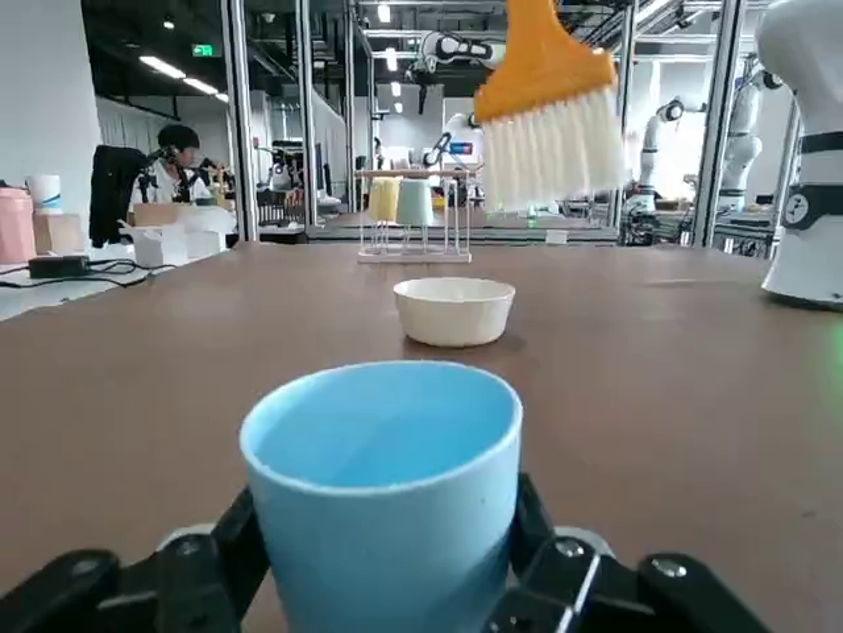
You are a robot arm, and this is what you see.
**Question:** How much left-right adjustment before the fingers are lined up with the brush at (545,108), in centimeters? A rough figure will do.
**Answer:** Right by 8 centimeters

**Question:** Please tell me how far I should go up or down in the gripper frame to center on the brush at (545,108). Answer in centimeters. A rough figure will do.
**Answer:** Up by 17 centimeters

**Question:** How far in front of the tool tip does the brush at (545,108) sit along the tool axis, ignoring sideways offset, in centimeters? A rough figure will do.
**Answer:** 20 centimeters

